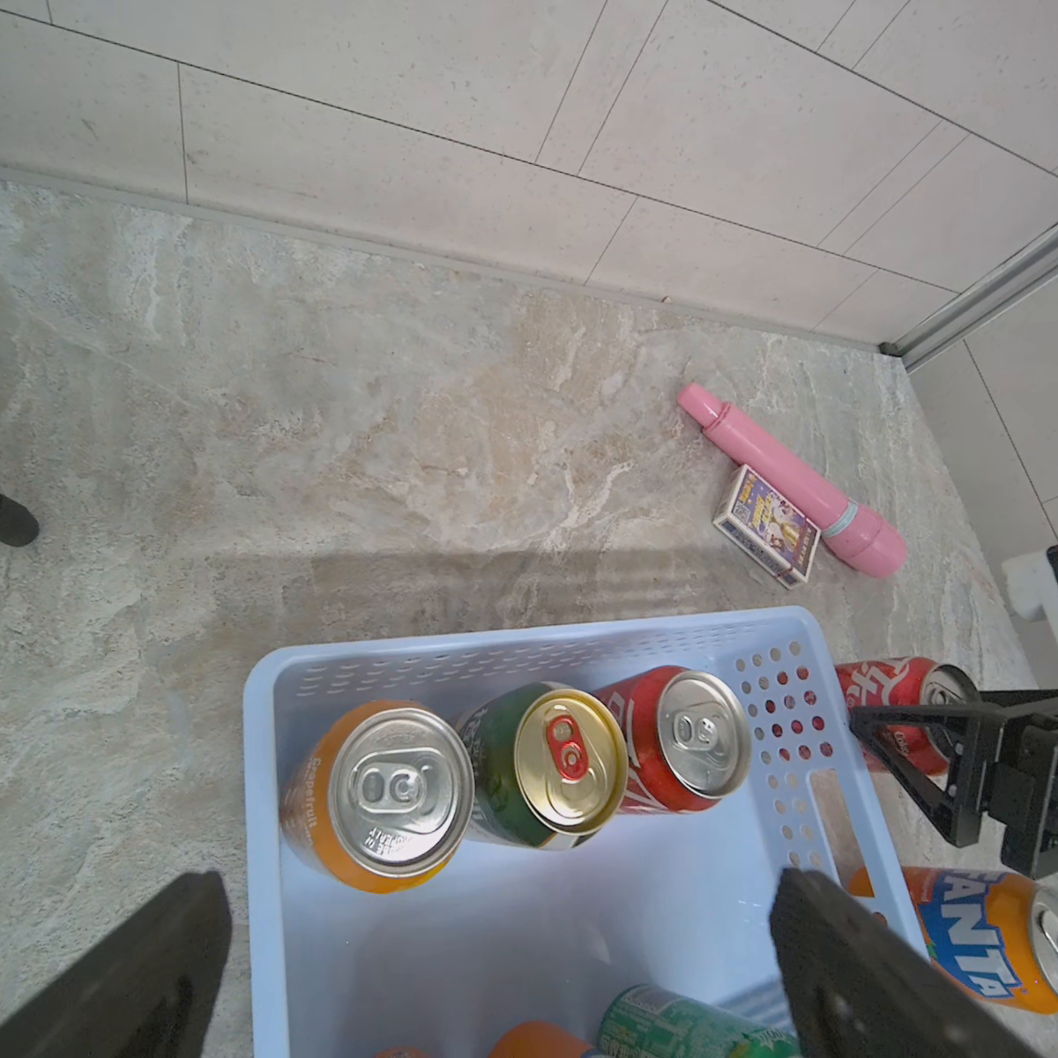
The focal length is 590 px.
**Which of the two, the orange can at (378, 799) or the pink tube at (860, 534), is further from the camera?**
the pink tube

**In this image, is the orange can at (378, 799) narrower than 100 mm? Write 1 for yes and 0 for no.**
1

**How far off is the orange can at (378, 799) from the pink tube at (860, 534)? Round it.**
approx. 45 cm

